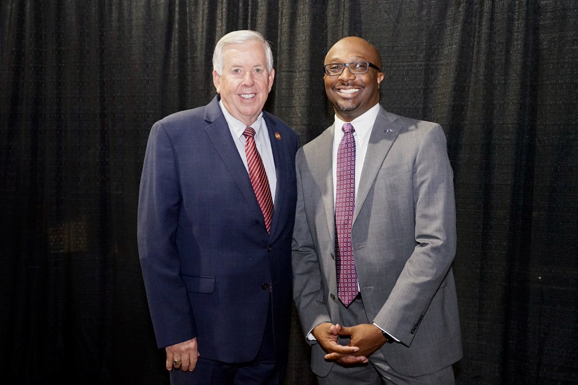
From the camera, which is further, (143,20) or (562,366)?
(143,20)

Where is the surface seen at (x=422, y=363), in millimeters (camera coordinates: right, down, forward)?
(448, 573, 1697)

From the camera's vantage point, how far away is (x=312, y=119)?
109 inches

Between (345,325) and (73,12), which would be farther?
(73,12)

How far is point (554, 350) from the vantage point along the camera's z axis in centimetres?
247

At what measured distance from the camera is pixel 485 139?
2.52 m

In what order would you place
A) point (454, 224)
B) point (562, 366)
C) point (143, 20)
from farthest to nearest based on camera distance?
point (143, 20) → point (562, 366) → point (454, 224)

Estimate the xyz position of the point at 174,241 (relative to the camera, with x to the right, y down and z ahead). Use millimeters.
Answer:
(-392, 168, 1729)

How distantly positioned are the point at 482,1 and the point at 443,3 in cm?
19

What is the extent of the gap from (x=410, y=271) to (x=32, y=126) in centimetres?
251

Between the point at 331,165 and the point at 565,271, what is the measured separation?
1.38m

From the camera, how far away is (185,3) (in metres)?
2.98

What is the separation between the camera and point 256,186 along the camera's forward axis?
5.87 ft

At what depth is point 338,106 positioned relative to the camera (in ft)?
6.23

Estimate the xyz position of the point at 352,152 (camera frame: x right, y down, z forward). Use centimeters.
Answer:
(23, -15, 184)

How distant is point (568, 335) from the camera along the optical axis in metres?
2.45

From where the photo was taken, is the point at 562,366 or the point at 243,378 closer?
the point at 243,378

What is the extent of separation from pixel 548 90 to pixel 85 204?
8.64ft

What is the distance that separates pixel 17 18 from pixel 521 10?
2.82 metres

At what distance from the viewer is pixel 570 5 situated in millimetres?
2357

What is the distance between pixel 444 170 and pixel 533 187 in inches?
40.1

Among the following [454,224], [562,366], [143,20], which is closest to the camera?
[454,224]

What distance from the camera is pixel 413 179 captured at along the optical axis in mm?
1720
